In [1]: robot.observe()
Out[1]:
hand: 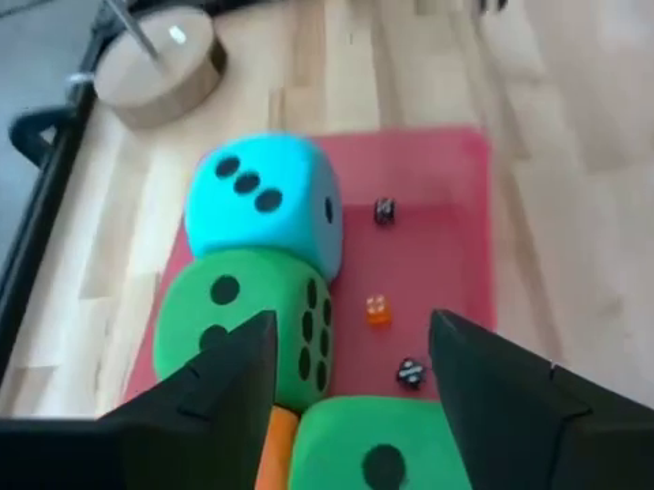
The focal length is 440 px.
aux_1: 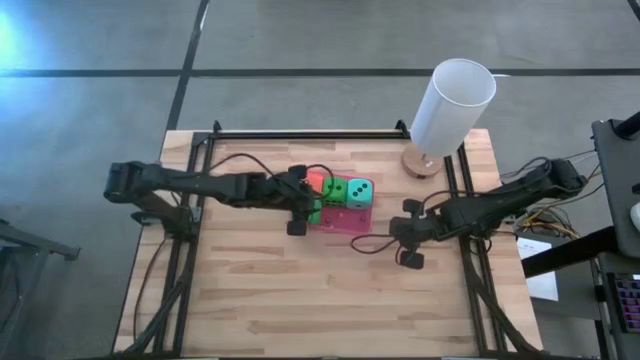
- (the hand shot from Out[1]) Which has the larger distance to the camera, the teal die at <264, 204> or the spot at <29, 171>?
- The spot at <29, 171>.
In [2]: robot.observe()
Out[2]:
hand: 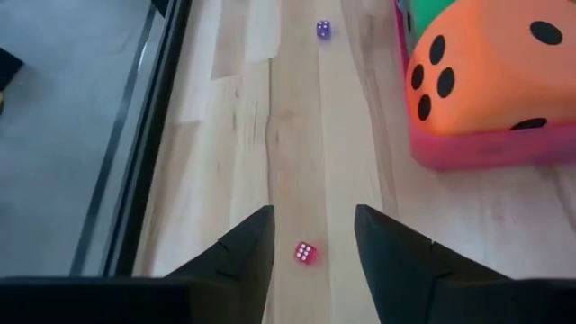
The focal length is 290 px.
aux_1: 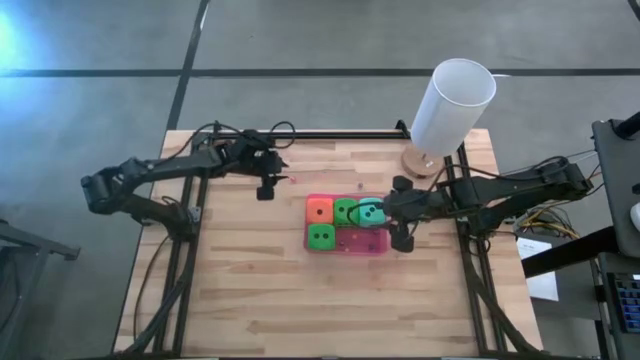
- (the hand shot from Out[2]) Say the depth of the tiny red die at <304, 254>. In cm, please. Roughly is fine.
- 22 centimetres.
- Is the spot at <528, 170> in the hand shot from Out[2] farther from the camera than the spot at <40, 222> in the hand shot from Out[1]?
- No.
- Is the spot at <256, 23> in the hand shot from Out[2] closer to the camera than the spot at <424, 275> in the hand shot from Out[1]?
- No.
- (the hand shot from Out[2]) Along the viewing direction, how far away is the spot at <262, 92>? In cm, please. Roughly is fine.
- 31 centimetres.
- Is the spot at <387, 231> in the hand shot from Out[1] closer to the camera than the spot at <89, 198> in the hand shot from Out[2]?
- Yes.
